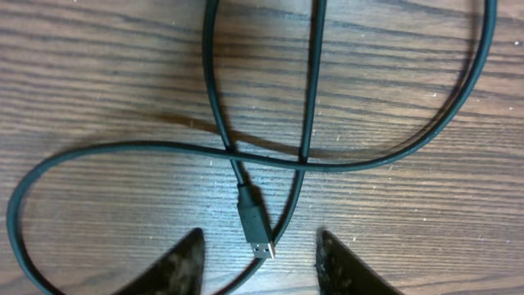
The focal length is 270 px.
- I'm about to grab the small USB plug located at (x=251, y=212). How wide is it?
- 0.6in
